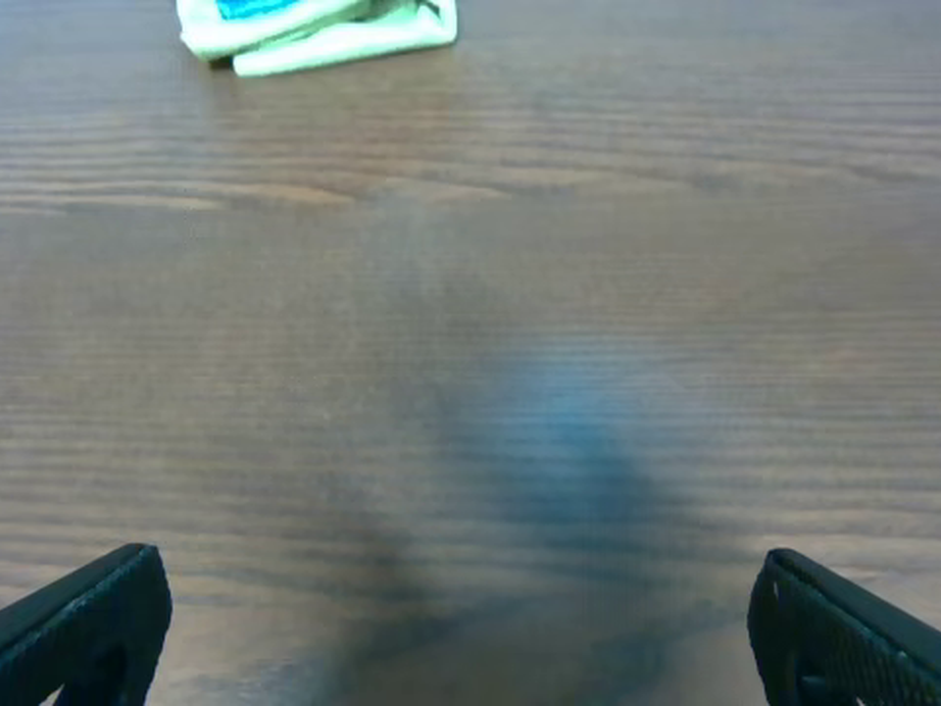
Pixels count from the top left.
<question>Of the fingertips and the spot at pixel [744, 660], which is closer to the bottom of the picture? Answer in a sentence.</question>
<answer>The spot at pixel [744, 660] is nearer the bottom of the picture than the fingertips.</answer>
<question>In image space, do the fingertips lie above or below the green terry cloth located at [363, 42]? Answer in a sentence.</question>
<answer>The fingertips appear below the green terry cloth located at [363, 42] in the photo.</answer>
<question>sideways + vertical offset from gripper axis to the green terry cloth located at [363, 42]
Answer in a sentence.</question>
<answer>For the TCP to aim directly at the green terry cloth located at [363, 42], the required in-plane correction is 5.1 cm to the left and 7.3 cm up.</answer>
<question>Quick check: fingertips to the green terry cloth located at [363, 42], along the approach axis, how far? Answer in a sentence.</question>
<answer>Measured along the approach axis, the fingertips are short of the green terry cloth located at [363, 42] by 33.5 cm.</answer>
